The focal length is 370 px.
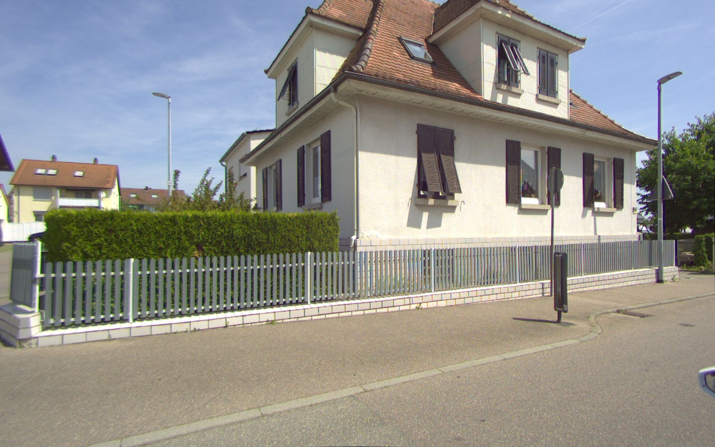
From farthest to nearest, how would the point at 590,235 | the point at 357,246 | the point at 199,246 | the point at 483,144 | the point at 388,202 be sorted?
the point at 590,235, the point at 483,144, the point at 388,202, the point at 357,246, the point at 199,246

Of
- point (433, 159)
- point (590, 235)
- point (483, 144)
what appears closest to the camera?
point (433, 159)

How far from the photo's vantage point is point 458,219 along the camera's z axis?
9157 mm

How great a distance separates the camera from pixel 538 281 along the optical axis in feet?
29.5

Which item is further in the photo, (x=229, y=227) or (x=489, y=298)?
(x=489, y=298)

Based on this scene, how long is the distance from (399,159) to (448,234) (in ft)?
7.17

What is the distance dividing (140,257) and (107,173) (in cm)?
5523

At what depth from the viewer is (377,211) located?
7.98 m

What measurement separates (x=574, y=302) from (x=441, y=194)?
12.0 feet

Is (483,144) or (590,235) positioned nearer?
(483,144)

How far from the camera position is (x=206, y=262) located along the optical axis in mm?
5819

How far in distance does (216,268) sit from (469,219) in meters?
6.22

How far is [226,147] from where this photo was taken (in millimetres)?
23466

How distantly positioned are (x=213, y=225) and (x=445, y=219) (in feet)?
17.7

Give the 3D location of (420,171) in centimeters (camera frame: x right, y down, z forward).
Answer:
(139, -119, 838)

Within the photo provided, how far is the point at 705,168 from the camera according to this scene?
17483 millimetres

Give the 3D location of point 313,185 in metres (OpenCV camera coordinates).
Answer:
(-1.35, -1.13, 10.53)

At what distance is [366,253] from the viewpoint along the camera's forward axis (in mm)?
7457

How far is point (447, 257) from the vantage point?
25.3 ft

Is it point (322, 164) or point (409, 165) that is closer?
point (409, 165)

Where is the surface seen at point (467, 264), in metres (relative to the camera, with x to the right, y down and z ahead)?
(2.33, 0.80, 7.96)

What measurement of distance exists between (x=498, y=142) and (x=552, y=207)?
2859mm

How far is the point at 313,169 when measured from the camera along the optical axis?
1056 cm
